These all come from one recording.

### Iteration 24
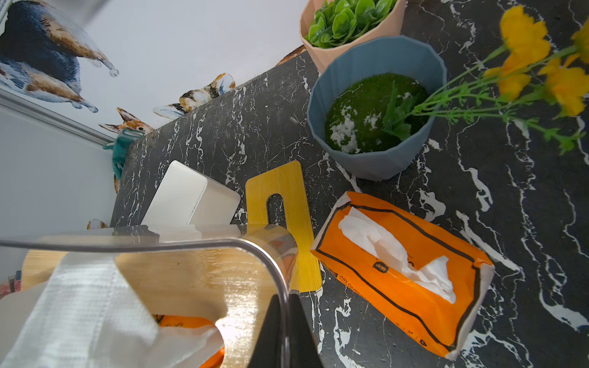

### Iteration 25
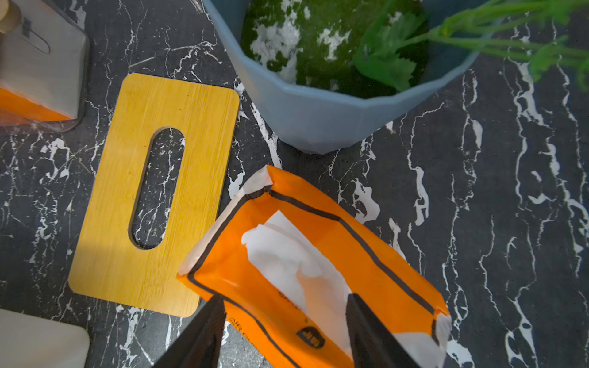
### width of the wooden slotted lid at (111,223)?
12.7 cm

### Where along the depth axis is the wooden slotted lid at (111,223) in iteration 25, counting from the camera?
19.9 cm

